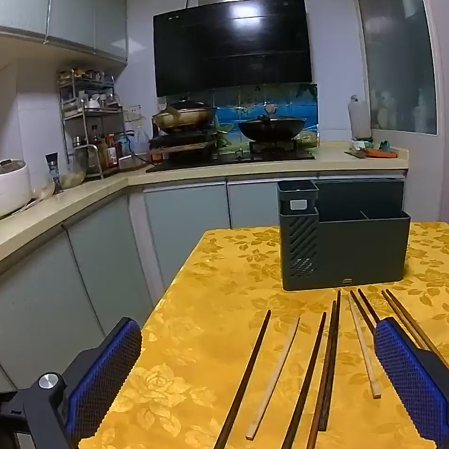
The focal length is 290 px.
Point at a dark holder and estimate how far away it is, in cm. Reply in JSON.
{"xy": [344, 249], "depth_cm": 42.7}
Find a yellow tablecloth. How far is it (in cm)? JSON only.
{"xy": [181, 400], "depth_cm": 26.7}
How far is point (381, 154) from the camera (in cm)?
112.2
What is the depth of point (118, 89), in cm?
146.6
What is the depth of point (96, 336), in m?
0.860
